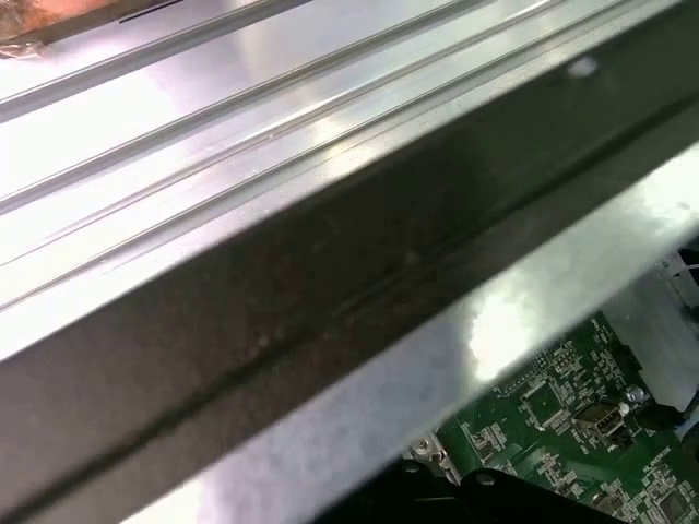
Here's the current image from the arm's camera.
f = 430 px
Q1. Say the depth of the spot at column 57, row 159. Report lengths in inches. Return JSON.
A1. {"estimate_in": 7.3}

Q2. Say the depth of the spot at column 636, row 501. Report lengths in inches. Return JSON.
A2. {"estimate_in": 7.7}

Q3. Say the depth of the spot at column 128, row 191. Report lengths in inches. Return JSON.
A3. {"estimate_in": 7.5}

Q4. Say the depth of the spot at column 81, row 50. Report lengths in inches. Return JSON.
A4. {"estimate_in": 7.6}

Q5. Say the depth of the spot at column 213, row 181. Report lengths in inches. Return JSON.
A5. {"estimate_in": 7.8}

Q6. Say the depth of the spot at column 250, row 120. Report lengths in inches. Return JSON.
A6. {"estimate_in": 8.1}

